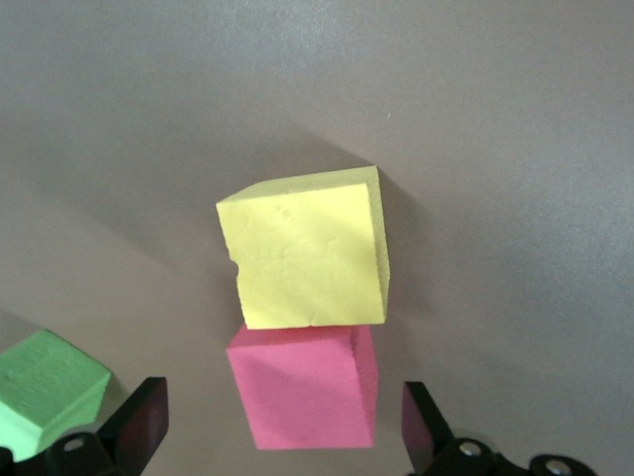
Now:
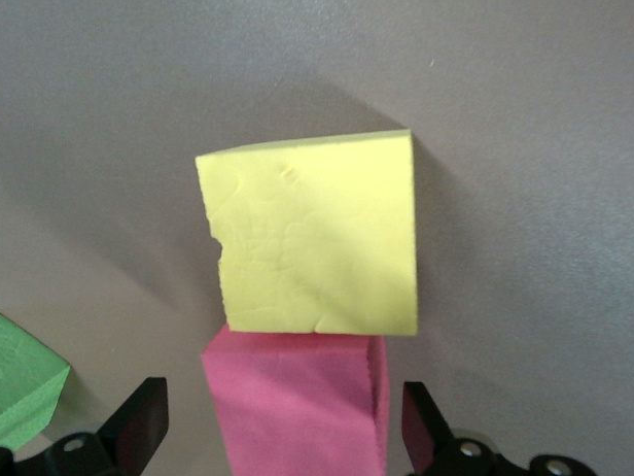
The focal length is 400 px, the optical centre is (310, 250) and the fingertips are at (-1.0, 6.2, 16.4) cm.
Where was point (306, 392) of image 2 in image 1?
[307, 373]
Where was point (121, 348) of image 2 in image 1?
[155, 352]
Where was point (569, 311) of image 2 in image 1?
[512, 299]
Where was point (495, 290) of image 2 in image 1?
[453, 285]
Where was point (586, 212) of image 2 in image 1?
[517, 222]
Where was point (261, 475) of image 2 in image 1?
[278, 441]
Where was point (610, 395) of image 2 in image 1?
[552, 363]
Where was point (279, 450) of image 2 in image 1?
[290, 420]
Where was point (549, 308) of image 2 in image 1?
[496, 297]
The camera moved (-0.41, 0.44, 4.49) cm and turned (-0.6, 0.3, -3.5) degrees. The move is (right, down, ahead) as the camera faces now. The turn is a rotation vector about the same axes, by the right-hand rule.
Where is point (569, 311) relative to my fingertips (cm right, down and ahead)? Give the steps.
Same point in image 1: (512, 299)
Lens distortion: small
With the camera's turn undone = (512, 299) rotated by (0.6, -0.3, 3.5) degrees = (506, 307)
Parallax in x = 506 − 569 = -63 px
Pixels from centre = 506 − 310 = 196 px
Depth = (focal length × move right − pixels from centre × move ahead) / parallax = (400 × (-0.41) − 196 × 4.49) / (-63) = (-164 − 880.04) / (-63) = -1044.04 / (-63) = 16.6 cm
Right of the camera = (x − centre x) × depth / focal length = (569 − 310) × 16.6 / 400 = 10.7 cm
Down from the camera = (y − centre y) × depth / focal length = (311 − 250) × 16.6 / 400 = 2.5 cm
From the fingertips = (right, down, depth) − fingertips = (10.7, 2.5, 16.6) − (-1.0, 6.2, 16.4) = (11.7, -3.7, 0.2) cm
If I closed now, would that point be between the fingertips? no
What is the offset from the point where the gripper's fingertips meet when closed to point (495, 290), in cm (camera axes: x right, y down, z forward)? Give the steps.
Same point in image 1: (453, 285)
Lens distortion: small
With the camera's turn undone = (453, 285) rotated by (0.6, -0.3, 3.5) degrees = (448, 289)
Parallax in x = 448 − 495 = -47 px
Pixels from centre = 448 − 310 = 138 px
Depth = (focal length × move right − pixels from centre × move ahead) / parallax = (400 × (-0.41) − 138 × 4.49) / (-47) = (-164 − 619.62) / (-47) = -783.62 / (-47) = 16.7 cm
Right of the camera = (x − centre x) × depth / focal length = (495 − 310) × 16.7 / 400 = 7.7 cm
Down from the camera = (y − centre y) × depth / focal length = (290 − 250) × 16.7 / 400 = 1.7 cm
From the fingertips = (right, down, depth) − fingertips = (7.7, 1.7, 16.7) − (-1.0, 6.2, 16.4) = (8.7, -4.5, 0.3) cm
If I closed now, would that point be between the fingertips? no
